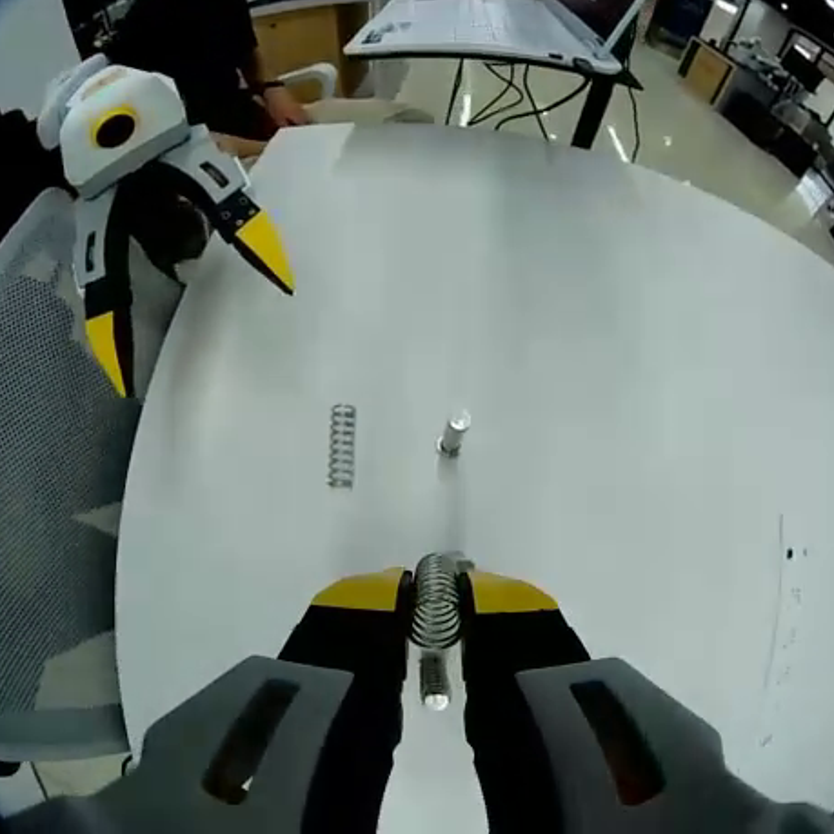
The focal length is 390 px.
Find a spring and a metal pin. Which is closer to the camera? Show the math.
Spring: at (342, 433), depth: about 24.9 cm
Metal pin: at (458, 420), depth: about 19.5 cm
Compare the depths: 19.5 < 24.9
Closer to the camera: metal pin
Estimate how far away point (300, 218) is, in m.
0.32
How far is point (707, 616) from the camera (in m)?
0.21
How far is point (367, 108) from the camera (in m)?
0.69
